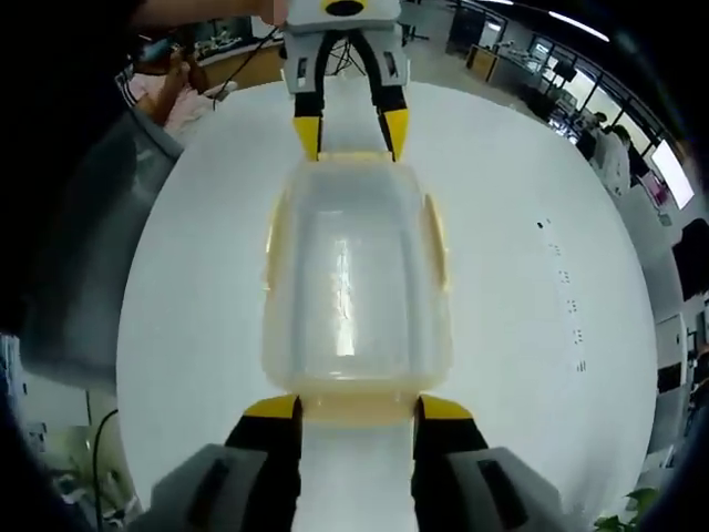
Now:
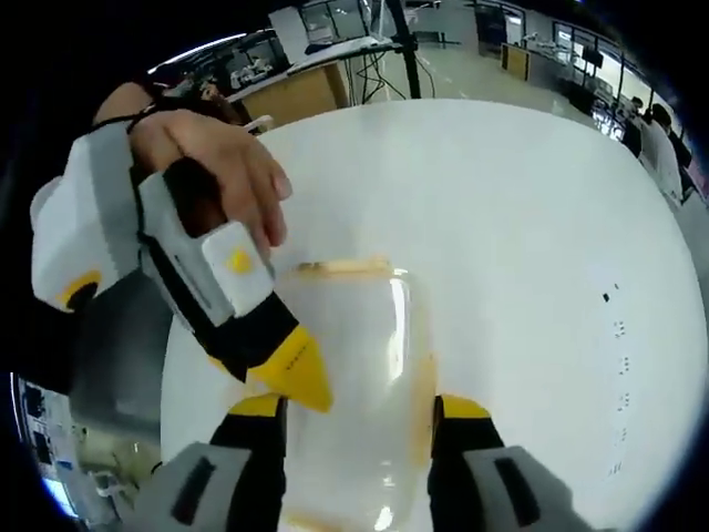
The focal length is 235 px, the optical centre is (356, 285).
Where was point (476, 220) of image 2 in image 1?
[432, 160]
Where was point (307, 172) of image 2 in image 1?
[287, 118]
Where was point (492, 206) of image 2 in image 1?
[444, 154]
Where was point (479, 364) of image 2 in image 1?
[443, 250]
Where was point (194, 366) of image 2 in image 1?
[166, 278]
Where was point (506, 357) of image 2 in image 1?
[464, 248]
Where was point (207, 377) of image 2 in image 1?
[182, 285]
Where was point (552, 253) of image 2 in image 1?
[492, 189]
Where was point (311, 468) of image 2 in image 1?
[304, 355]
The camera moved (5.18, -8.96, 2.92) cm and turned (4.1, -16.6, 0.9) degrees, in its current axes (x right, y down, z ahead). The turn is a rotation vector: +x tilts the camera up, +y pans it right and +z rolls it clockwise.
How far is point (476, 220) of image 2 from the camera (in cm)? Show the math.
Same point in image 1: (432, 160)
Lens distortion: too large to triangulate
Depth ≈ 23.0 cm
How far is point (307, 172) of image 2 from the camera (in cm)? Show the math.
Same point in image 1: (287, 118)
Lens distortion: too large to triangulate
Depth ≈ 33.5 cm
